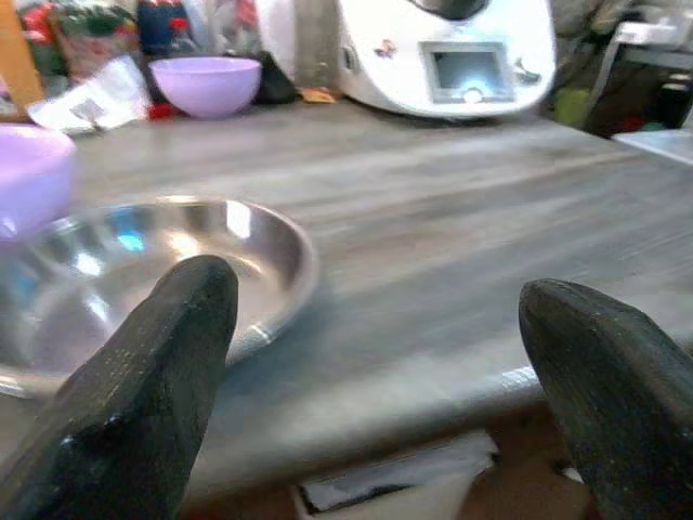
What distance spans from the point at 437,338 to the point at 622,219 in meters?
0.218

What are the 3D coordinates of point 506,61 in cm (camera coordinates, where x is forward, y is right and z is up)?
(56.5, 20.0, 25.7)

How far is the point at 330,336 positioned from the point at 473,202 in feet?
0.663

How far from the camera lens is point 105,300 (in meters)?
0.237

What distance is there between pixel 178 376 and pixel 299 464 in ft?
0.396

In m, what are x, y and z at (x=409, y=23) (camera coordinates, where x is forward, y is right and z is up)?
(0.546, 0.073, 0.296)

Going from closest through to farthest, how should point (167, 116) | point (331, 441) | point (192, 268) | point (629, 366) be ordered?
point (629, 366) → point (192, 268) → point (331, 441) → point (167, 116)

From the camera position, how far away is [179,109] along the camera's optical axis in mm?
576

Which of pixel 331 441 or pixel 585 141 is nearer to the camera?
pixel 331 441

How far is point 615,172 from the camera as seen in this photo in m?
0.432

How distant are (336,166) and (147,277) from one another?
0.749ft

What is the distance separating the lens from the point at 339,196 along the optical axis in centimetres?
36.8

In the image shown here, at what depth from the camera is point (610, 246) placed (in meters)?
0.304

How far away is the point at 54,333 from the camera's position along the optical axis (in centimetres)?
21.2

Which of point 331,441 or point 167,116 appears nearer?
point 331,441

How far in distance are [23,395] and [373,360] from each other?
14.0 cm

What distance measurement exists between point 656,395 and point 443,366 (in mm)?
148

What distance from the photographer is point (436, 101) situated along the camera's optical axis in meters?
0.542

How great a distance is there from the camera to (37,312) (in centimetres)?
21.4

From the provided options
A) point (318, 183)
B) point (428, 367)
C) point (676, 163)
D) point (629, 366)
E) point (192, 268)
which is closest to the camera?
point (629, 366)

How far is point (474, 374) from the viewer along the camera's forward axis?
203 mm

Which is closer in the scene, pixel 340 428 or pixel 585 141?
pixel 340 428

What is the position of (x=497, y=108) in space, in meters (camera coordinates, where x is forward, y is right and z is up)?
(0.558, 0.186, 0.193)
